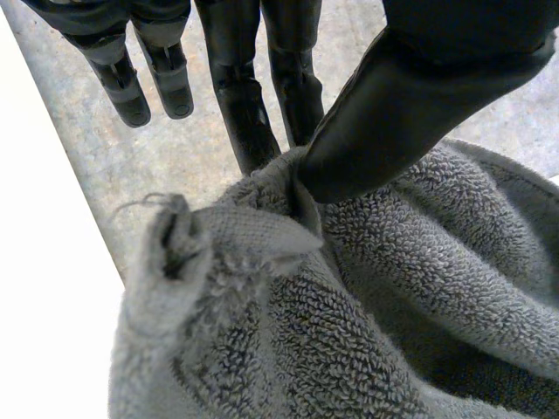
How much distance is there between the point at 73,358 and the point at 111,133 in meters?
0.400

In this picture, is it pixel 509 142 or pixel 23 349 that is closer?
pixel 23 349

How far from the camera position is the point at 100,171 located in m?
0.605

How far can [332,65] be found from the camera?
632mm

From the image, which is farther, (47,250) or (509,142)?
(509,142)

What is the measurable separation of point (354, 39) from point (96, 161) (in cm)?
51.6

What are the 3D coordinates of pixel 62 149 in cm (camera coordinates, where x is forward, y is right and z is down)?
(58.6, -37.6, -10.8)

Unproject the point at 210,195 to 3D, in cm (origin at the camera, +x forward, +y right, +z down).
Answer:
(63.2, -12.9, -3.0)

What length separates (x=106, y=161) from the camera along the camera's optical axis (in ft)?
1.981

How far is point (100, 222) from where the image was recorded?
0.615m

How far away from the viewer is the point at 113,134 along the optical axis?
1.969ft

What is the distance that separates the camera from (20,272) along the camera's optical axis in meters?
0.555

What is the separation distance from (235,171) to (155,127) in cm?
16.1

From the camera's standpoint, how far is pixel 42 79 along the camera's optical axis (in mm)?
572

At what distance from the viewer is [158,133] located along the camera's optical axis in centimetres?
60.9

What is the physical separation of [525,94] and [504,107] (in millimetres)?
51
